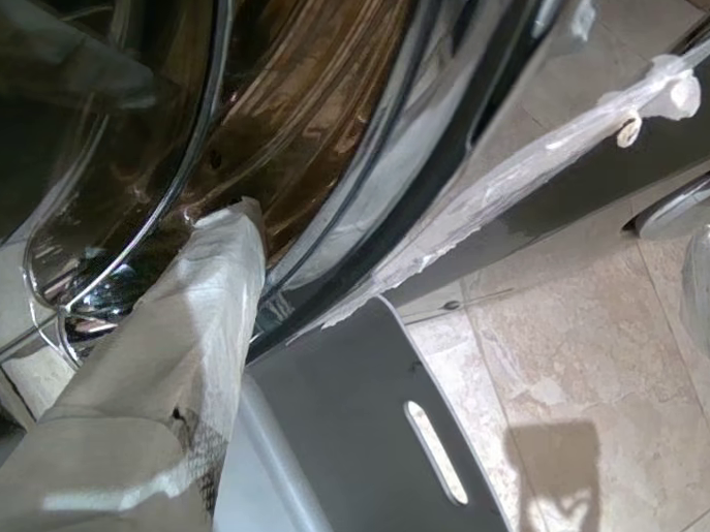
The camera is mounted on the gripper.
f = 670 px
is the spot at (x=520, y=315) nearer to camera compared to the basket near (x=379, y=468)
No.
At what distance from the camera does the spot at (x=397, y=433) appear? Tell me briefly.
467 mm or so.
Checking: how far is the spot at (x=376, y=426) from my camera right now? Tell me briefly.
Somewhere near 487 mm.
Tell me if the spot at (x=277, y=379) is beyond 900 mm from the camera.
No.
Please tell me the depth of the spot at (x=617, y=362) as seen from the camera. Tell me briefly.
Roughly 856 mm.
What is the distance between the camera and the spot at (x=661, y=396)? Tell me briefly.
874 mm or so.
Is the spot at (x=619, y=387) out past 2000 mm from the camera?
No.
